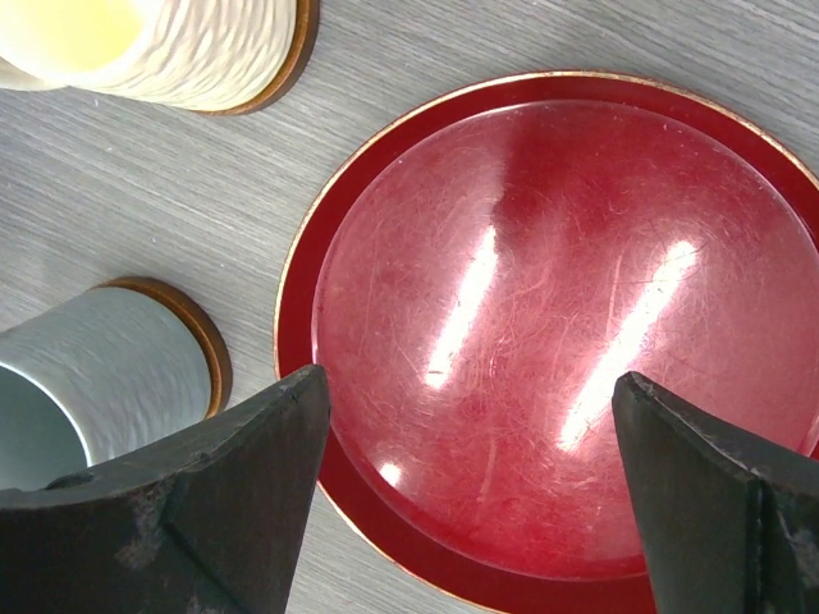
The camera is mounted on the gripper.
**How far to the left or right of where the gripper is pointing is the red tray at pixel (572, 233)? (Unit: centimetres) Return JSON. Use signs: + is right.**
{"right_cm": 4.9}

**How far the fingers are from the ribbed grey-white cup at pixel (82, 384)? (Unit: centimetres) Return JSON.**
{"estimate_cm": 21.3}

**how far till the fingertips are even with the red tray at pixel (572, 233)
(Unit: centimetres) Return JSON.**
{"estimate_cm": 12.6}

